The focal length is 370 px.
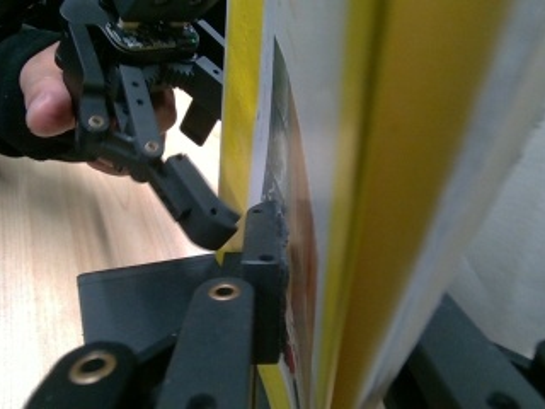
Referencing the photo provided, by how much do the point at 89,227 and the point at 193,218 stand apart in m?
0.17

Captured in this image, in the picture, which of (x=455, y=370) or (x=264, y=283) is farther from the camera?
(x=264, y=283)

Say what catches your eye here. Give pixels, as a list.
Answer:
- yellow book [367, 196]

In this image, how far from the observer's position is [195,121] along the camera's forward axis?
0.741ft

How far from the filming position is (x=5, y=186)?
0.28 meters

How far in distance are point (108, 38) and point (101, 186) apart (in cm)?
17.7

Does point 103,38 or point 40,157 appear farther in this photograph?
point 40,157

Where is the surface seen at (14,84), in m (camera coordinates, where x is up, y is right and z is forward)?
(0.069, -0.148, 0.210)

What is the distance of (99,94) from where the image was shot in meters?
0.15

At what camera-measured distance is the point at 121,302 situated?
0.20m

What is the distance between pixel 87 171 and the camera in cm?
32.5

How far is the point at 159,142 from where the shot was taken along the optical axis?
150mm

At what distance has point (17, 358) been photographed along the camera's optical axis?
0.640 feet

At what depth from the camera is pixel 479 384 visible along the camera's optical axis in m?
0.05

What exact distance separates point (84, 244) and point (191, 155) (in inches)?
6.10

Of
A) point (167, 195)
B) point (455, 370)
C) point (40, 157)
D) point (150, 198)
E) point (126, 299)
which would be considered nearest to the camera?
point (455, 370)

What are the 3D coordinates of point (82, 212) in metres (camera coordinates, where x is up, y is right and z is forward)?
(-0.006, -0.149, 0.287)
